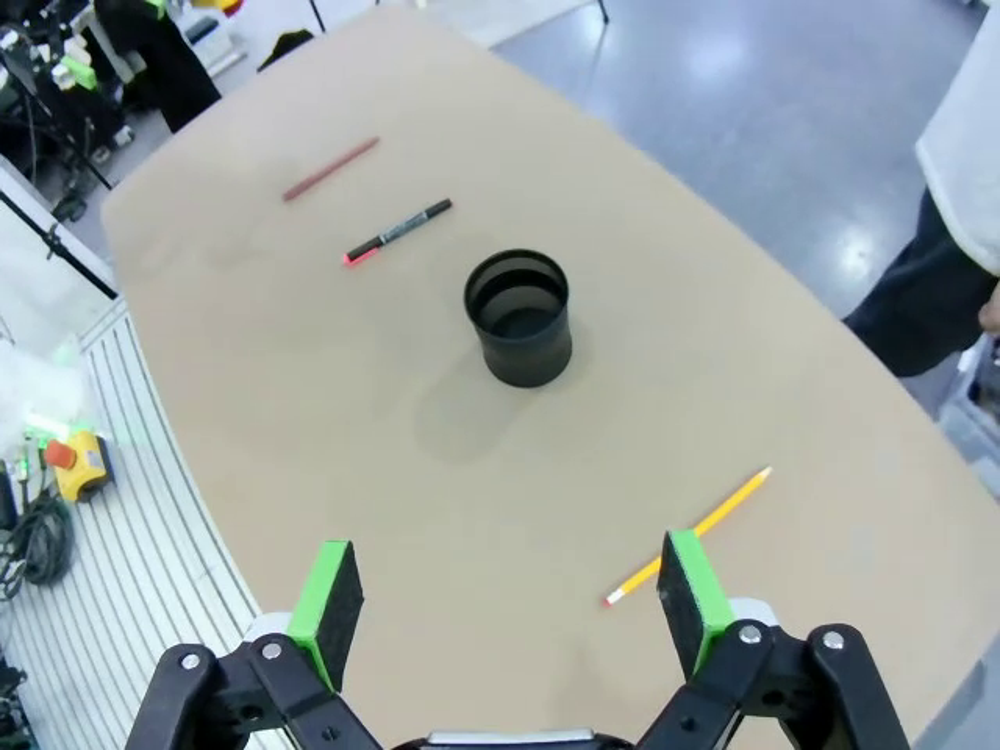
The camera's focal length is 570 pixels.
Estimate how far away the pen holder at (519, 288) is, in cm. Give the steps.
Real span ≈ 11.8 cm
Edge pixels: (513, 250), (521, 386)
Span in the image = √((521 - 513)² + (386 - 250)²) = 136 px
Distance = focal length × real span / span in the image = 570 × 11.8 / 136 = 49.5 cm
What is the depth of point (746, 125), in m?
1.777
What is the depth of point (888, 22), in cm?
196.6
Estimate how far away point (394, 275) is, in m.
0.576
